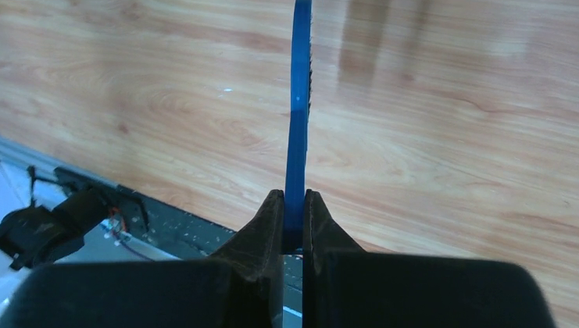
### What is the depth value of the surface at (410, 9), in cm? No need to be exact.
23

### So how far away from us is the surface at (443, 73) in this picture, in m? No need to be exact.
0.24

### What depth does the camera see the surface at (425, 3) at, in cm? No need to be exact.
22

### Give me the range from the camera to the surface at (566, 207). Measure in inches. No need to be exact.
10

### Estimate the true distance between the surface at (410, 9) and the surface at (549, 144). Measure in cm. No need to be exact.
14

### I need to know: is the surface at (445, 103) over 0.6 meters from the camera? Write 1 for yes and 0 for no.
0

